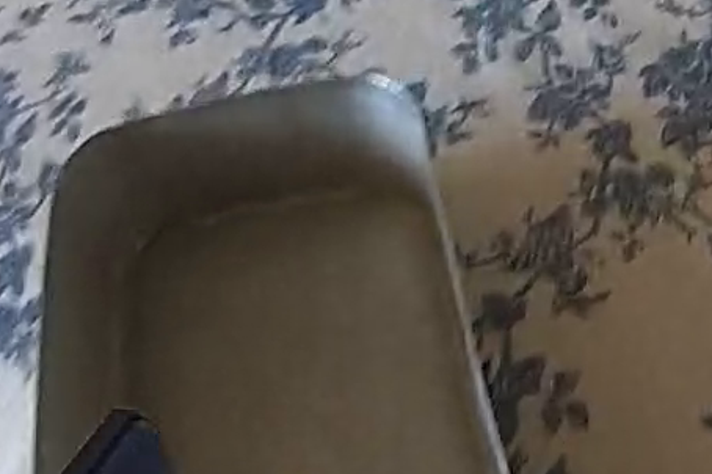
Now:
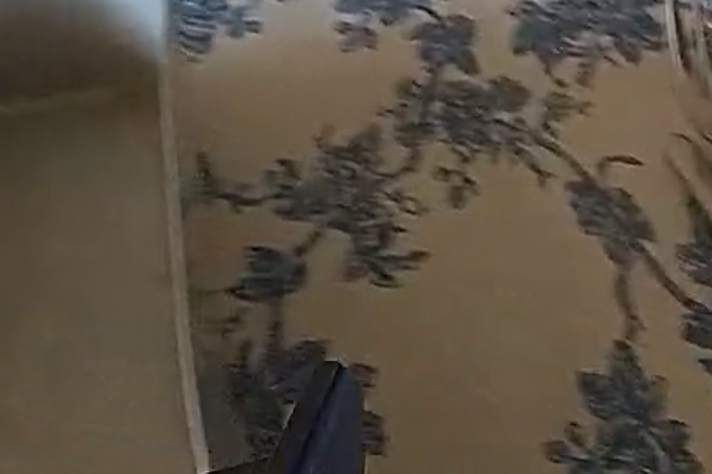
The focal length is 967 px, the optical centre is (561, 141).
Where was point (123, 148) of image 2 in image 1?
[380, 228]
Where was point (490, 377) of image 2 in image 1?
[659, 373]
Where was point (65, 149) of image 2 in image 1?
[334, 231]
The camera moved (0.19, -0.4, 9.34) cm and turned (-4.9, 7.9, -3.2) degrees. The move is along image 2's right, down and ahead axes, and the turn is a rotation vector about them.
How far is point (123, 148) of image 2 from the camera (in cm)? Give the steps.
Match in image 1: (380, 228)
Lens distortion: too large to triangulate
Estimated depth ≈ 22.5 cm
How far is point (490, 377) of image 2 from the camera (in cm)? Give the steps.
Match in image 1: (659, 373)
Lens distortion: small
Corrected for the turn = (659, 373) rotated by (4.9, -7.9, 3.2) degrees = (514, 288)
Parallax in y = 288 - 377 = -89 px
Pixels from centre = 288 - 141 = 147 px
Depth = (focal length * move down - pixels from centre * move ahead) / parallax = (967 * (-0.4) - 147 * 9.34) / (-89) = (-386.8 - 1372.98) / (-89) = -1759.78 / (-89) = 19.8 cm
